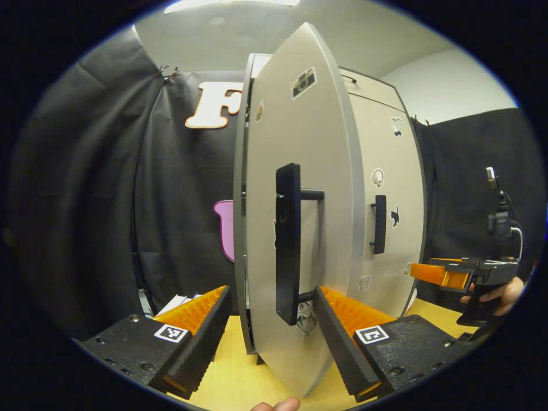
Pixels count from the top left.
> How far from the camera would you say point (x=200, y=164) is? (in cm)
About 64.3 centimetres.
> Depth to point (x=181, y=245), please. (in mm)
Estimated at 623 millimetres.
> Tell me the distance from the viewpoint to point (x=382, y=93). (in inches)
I'd estimate 15.6 inches.
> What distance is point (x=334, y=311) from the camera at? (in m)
Looks like 0.099 metres.
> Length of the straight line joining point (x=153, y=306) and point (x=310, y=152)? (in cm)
Just about 84.1 centimetres.
